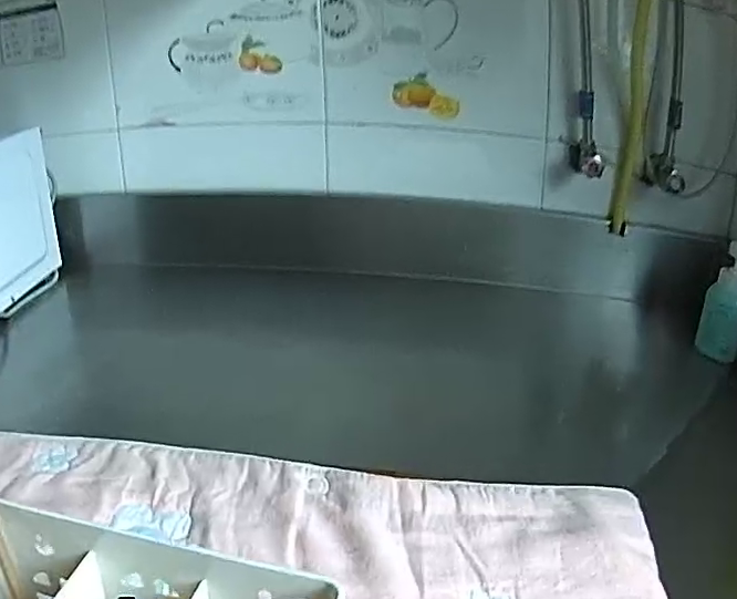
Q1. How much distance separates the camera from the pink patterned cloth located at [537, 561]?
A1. 48.0 cm.

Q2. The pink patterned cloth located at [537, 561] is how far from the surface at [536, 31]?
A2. 75.2 cm.

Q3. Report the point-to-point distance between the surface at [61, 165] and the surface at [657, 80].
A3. 94.9 cm.

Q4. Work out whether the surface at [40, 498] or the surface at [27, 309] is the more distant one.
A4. The surface at [27, 309].

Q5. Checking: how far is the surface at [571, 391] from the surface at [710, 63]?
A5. 57.5 cm.

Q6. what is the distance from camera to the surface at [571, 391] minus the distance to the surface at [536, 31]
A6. -17.4 cm.

